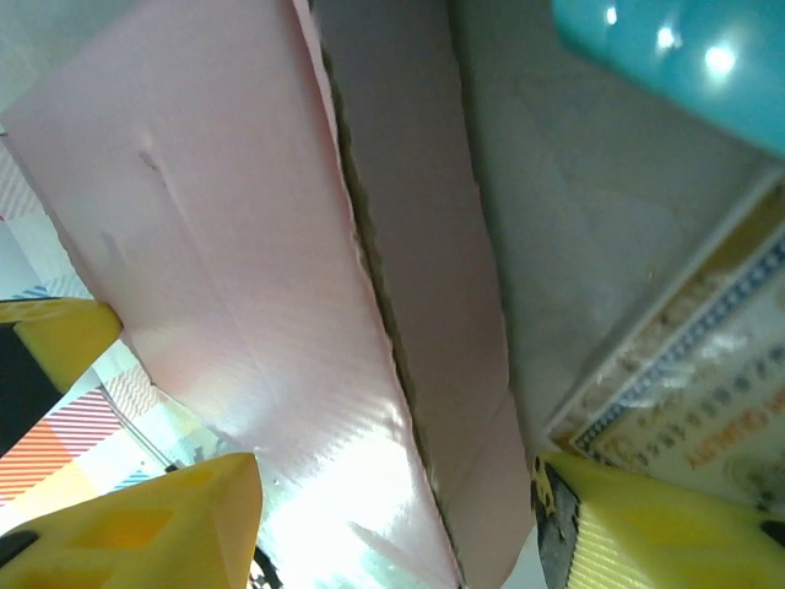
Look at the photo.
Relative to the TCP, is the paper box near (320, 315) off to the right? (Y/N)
N
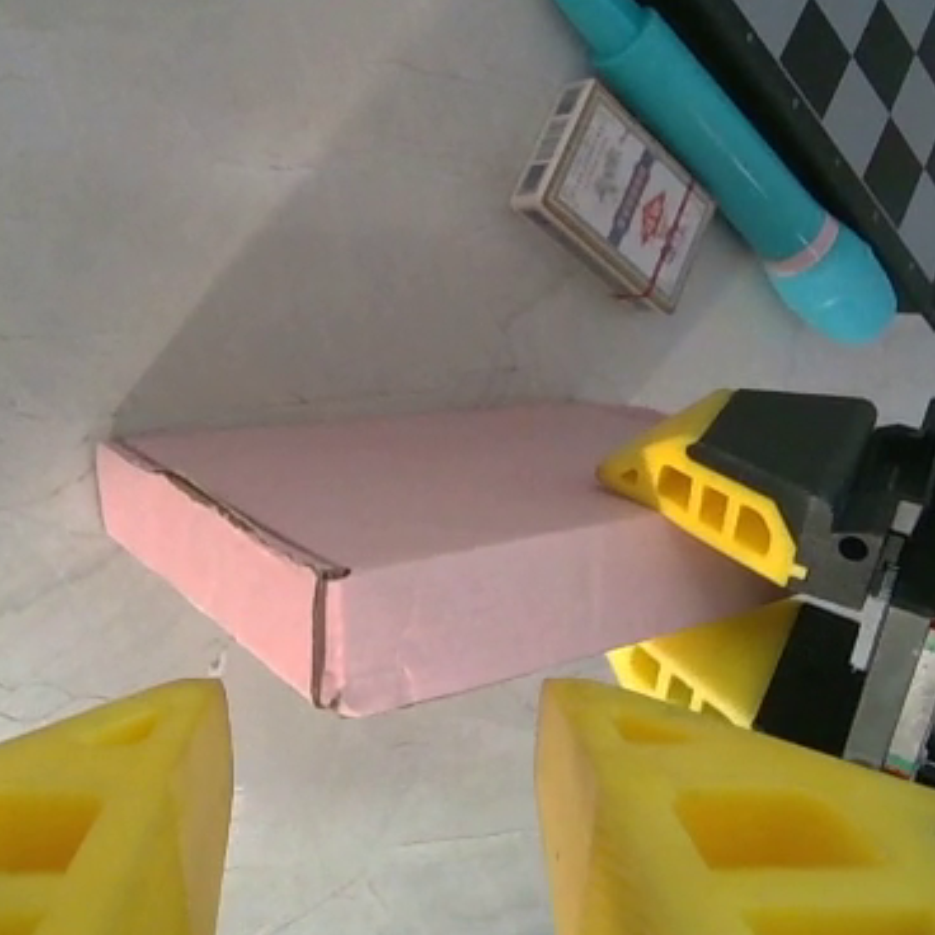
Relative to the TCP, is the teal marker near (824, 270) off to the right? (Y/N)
Y
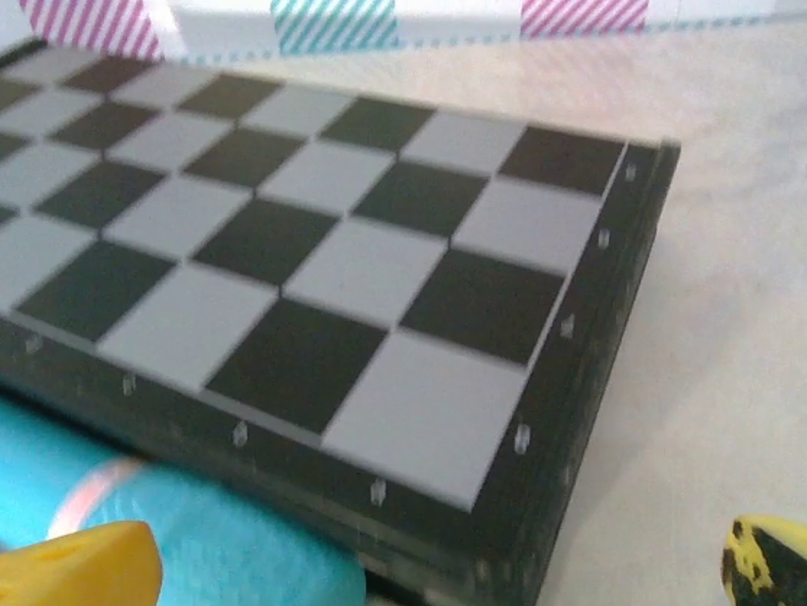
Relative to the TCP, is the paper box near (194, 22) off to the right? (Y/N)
N
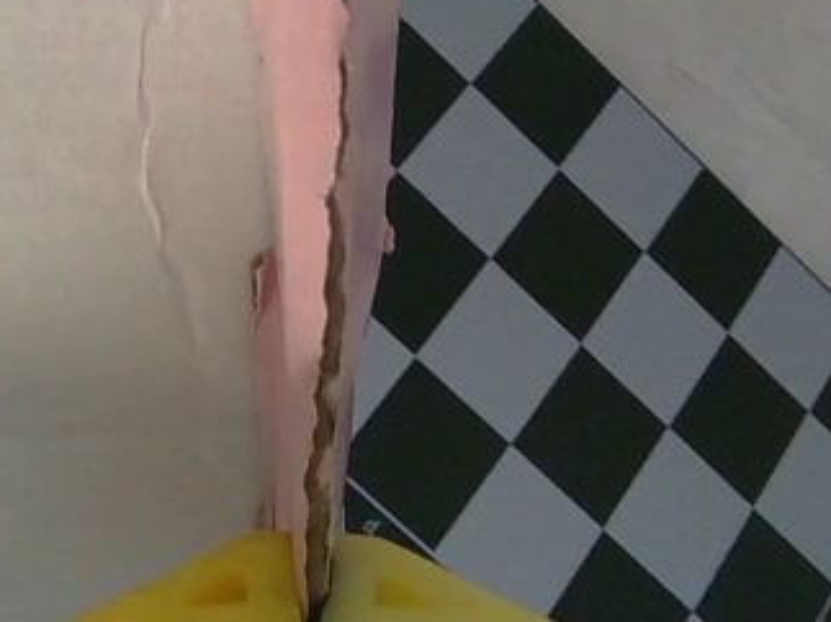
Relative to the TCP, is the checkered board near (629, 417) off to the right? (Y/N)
Y
